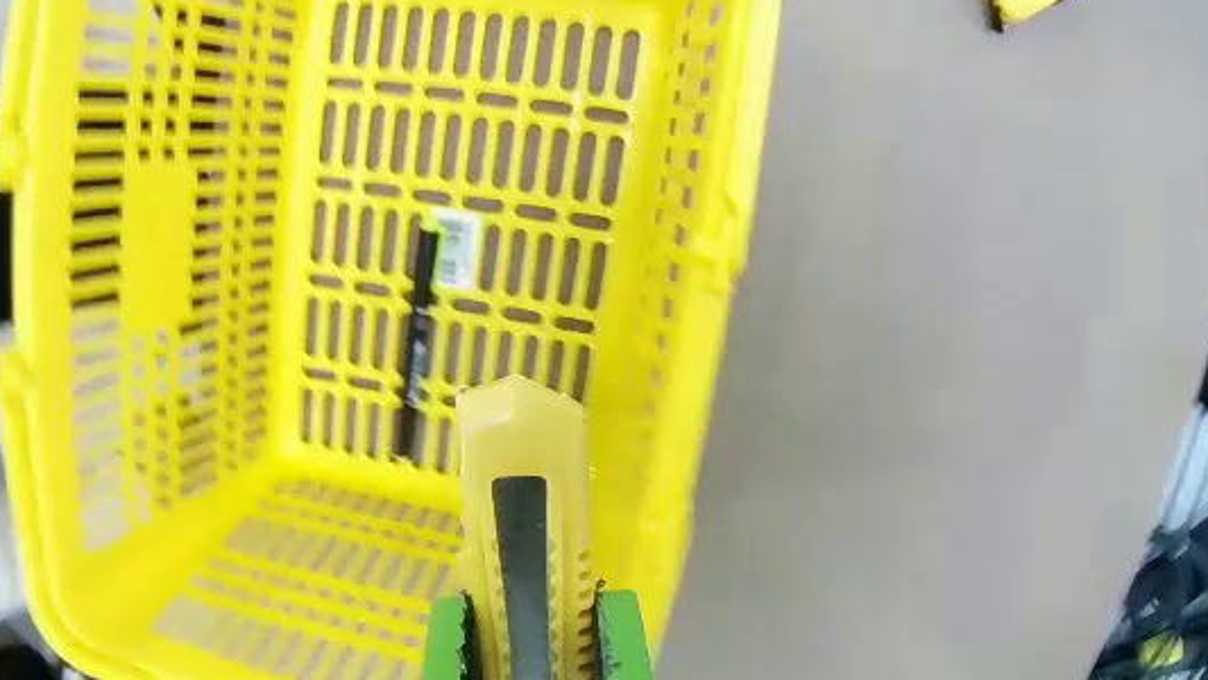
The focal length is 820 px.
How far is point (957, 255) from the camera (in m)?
0.374
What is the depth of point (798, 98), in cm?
37.0
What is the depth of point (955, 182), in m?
0.364
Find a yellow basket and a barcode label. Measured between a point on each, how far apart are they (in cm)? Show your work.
Yellow basket: at (291, 60), depth ≈ 39.2 cm
Barcode label: at (456, 266), depth ≈ 42.0 cm
Difference across the image ≈ 13.7 cm
Depth difference = 42.0 - 39.2 = 2.8 cm
Total distance = sqrt(difference across the image^2 + depth difference^2) = sqrt(13.7^2 + 2.8^2) = 14.0 cm
